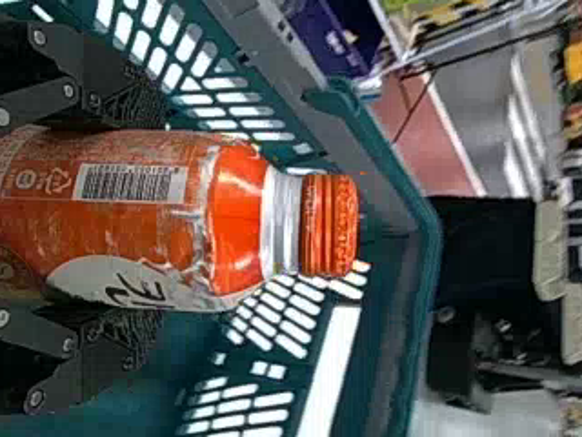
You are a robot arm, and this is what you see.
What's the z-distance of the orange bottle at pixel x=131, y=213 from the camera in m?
0.128 m.
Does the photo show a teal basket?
Yes.
